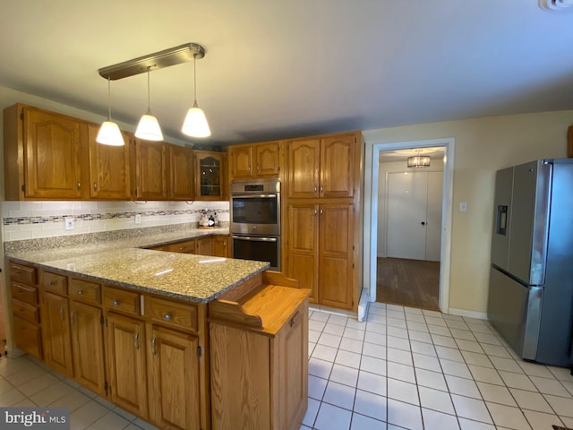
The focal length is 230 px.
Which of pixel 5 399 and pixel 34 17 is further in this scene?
pixel 5 399

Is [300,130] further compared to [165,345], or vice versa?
[300,130]

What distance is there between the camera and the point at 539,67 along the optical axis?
1.58m

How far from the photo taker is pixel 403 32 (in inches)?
49.6

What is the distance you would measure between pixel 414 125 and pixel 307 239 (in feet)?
6.17

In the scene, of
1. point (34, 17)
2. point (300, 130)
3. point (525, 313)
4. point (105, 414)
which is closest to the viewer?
point (34, 17)

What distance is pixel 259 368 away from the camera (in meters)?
1.04

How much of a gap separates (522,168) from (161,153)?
3.64 meters

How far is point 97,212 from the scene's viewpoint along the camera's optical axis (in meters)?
2.47

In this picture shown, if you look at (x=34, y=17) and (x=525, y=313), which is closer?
(x=34, y=17)

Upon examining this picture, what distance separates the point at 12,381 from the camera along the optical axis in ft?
5.65

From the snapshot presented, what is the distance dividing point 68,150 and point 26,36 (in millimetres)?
950

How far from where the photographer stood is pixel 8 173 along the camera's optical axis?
185 centimetres

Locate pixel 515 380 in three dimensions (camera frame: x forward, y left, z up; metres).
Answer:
(1.74, -1.69, -1.22)

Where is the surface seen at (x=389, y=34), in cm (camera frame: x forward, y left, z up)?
(128, -56, 98)

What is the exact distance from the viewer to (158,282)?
1.21m

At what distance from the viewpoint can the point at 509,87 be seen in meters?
1.86

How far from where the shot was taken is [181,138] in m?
3.44

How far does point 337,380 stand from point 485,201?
2450mm

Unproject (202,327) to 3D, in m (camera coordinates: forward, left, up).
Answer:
(1.09, 0.39, -0.52)

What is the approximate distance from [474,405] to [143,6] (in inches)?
116

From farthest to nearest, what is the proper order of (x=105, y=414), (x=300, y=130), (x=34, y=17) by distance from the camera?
1. (x=300, y=130)
2. (x=105, y=414)
3. (x=34, y=17)

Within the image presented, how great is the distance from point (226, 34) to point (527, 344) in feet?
10.2
